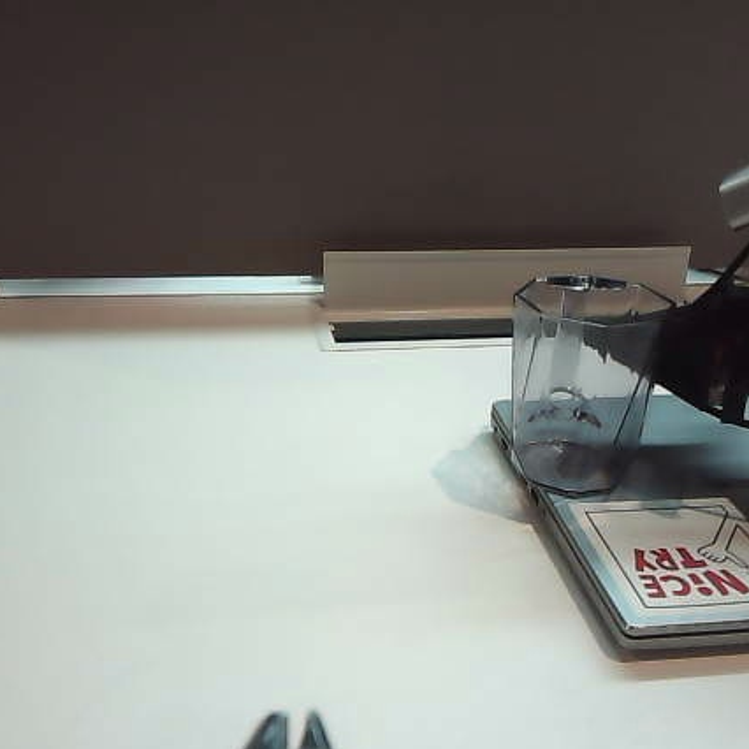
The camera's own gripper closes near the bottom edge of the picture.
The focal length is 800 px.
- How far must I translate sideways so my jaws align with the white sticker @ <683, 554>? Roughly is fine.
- 16 cm right or so.
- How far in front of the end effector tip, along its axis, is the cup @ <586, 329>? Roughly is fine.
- About 32 cm, forward only.
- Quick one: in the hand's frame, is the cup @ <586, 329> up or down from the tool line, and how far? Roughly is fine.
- Move 8 cm down.
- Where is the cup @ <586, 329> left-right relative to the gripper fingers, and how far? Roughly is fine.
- Close to 12 cm right.
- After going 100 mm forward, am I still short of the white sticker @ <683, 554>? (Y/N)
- Y
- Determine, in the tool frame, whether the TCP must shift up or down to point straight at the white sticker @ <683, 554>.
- Move the gripper down.
